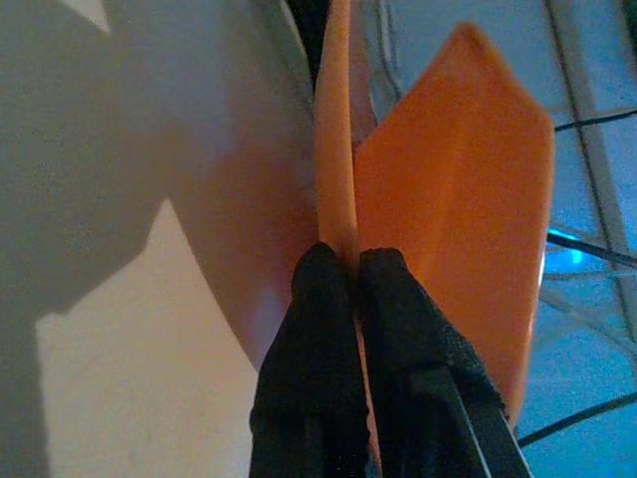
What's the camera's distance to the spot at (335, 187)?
It's 0.092 m away.
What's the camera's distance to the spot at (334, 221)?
It's 0.092 m away.
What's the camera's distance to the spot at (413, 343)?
It's 0.065 m away.
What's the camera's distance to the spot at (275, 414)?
It's 0.059 m away.
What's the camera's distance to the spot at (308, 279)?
It's 0.079 m away.
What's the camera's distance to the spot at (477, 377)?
It's 0.063 m away.
